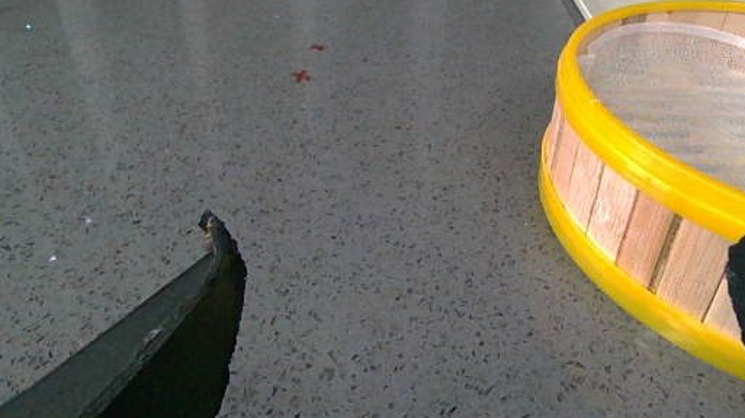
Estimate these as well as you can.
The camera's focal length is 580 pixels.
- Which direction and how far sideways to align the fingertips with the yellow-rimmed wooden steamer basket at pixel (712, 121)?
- Right by 13.9 cm.
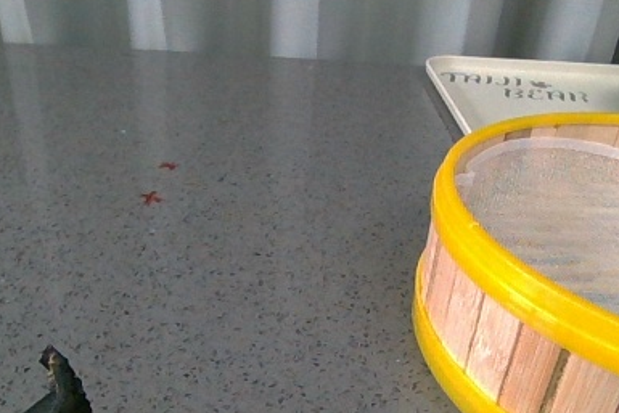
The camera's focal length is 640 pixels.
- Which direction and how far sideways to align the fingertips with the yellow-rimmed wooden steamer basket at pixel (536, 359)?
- Right by 6.9 cm.
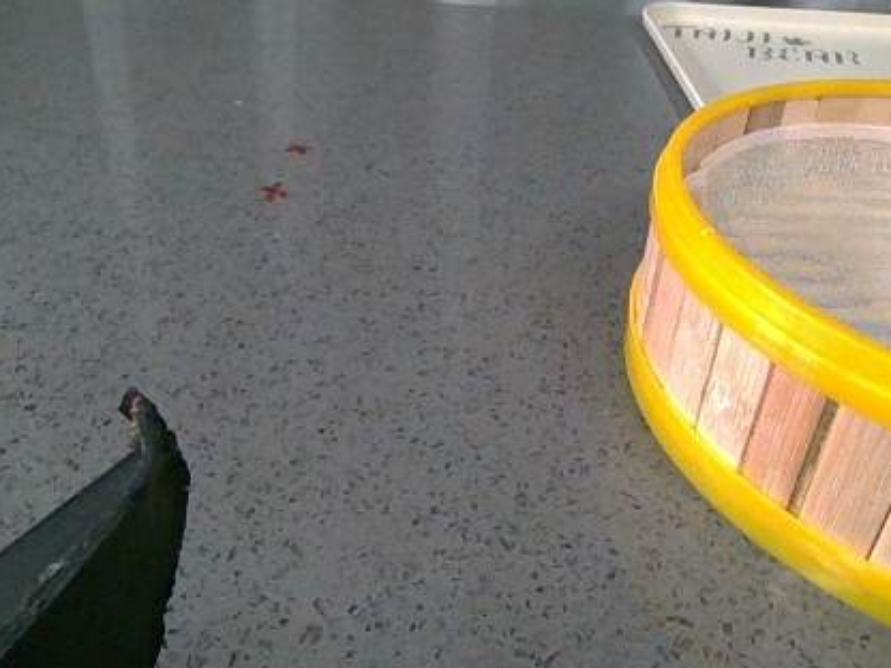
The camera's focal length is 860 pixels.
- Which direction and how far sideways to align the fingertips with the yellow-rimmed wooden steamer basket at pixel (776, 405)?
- Right by 6.8 cm.
